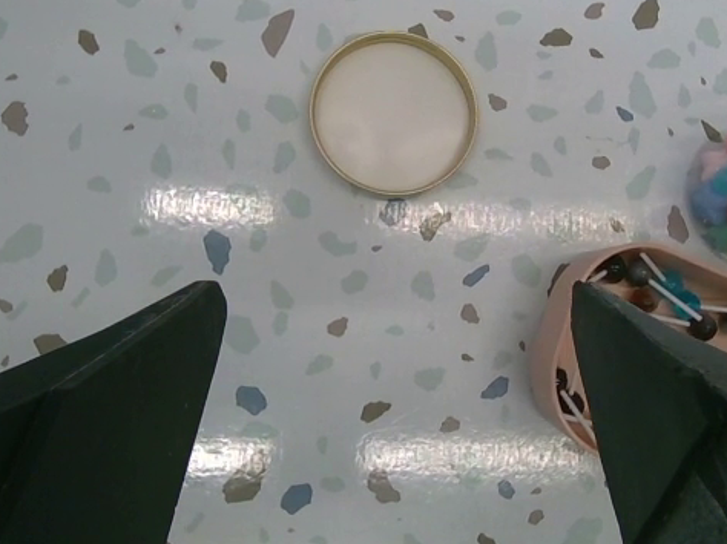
The camera sees the round cream lid at a depth of 12 in.
Measured across, the round cream lid comes to 3 in.
From the viewpoint of this photo, the speckled table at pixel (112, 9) is 12 in away.
